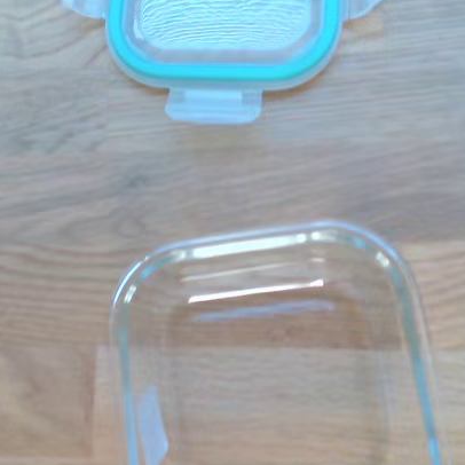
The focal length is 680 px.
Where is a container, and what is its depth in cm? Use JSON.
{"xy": [272, 348], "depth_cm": 33.0}
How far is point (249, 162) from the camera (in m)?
0.36
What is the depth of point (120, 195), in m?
0.36
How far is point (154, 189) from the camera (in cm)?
36.2
